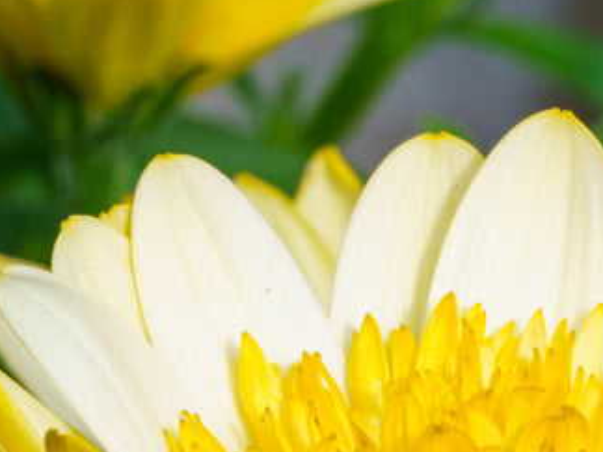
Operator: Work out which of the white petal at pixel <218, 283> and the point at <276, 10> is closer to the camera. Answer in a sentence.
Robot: Of the white petal at pixel <218, 283> and the point at <276, 10>, the one in front from the camera's view is the white petal at pixel <218, 283>.
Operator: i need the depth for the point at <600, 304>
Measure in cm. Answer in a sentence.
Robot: Along the camera's viewing axis, the point at <600, 304> is 10.2 cm out.
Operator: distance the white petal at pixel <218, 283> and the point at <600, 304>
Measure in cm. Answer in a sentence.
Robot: The distance from the white petal at pixel <218, 283> to the point at <600, 304> is 1.6 cm.
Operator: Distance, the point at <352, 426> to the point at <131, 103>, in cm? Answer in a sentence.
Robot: Measured in 3D, the distance from the point at <352, 426> to the point at <131, 103> is 5.0 cm.
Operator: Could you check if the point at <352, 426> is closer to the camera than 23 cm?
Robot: yes
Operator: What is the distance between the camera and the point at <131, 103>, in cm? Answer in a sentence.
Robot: The picture puts the point at <131, 103> at a depth of 14.5 cm.
